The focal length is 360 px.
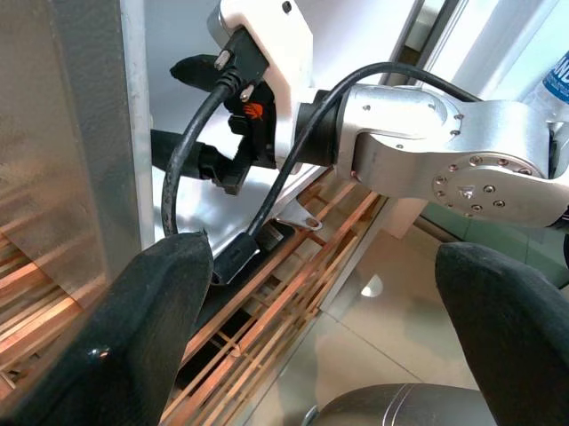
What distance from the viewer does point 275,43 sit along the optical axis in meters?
0.168

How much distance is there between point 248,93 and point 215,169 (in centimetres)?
5.6

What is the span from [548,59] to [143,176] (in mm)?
423

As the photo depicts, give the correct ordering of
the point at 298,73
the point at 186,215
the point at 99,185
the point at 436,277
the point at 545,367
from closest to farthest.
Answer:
1. the point at 545,367
2. the point at 436,277
3. the point at 99,185
4. the point at 298,73
5. the point at 186,215

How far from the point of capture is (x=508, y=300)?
7.1cm

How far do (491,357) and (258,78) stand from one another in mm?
147

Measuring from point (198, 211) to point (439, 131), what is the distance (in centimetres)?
19.1

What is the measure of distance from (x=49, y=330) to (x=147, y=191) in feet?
0.555

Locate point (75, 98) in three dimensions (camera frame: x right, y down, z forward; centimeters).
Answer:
(-7.1, -3.9, 12.0)

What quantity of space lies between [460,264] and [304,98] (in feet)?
0.489

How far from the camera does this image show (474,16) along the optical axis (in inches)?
13.99

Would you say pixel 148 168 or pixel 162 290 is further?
pixel 148 168

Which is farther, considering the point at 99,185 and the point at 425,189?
the point at 425,189

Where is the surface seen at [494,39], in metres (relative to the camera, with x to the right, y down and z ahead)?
(0.209, -0.177, 0.355)

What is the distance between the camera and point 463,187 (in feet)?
0.636

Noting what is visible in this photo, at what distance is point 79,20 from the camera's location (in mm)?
99

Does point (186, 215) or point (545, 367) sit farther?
point (186, 215)

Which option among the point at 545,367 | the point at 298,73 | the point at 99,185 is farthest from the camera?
the point at 298,73

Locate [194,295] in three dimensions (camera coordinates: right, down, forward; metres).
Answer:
(-0.022, 0.019, 0.088)

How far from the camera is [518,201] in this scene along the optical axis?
0.188m

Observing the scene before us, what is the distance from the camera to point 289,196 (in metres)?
0.365

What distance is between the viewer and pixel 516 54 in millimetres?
348

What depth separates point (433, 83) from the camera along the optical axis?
0.740ft
